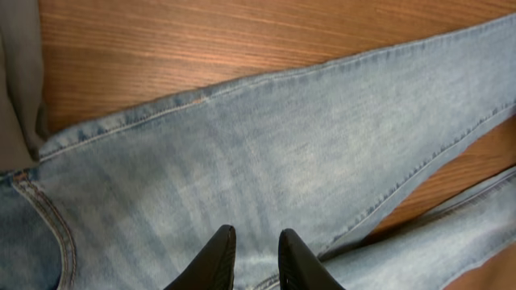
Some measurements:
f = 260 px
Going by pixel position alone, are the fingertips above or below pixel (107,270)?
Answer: The fingertips appear above pixel (107,270) in the frame.
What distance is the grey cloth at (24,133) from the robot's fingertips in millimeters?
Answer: The gap is 179 millimetres.
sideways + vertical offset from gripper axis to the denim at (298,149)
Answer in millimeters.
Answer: To center the denim at (298,149) on the tool axis, the gripper moves 43 millimetres to the right and 57 millimetres down.
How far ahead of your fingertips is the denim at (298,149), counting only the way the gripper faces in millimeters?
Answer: Close to 184 millimetres.
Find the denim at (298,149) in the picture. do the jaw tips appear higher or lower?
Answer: The jaw tips are lower in the picture.
